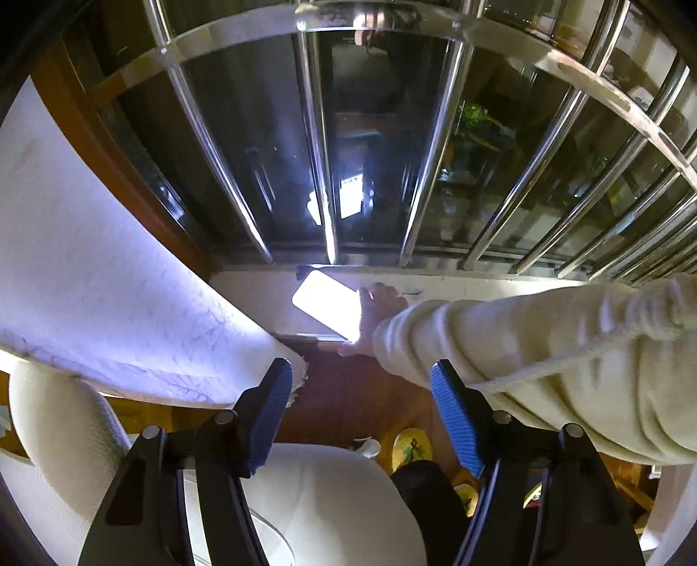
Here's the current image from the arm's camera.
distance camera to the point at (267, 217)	359 millimeters.
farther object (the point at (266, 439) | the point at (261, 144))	The point at (261, 144).
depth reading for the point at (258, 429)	67 millimeters.
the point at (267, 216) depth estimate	355 millimeters.
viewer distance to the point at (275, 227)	376 millimeters.
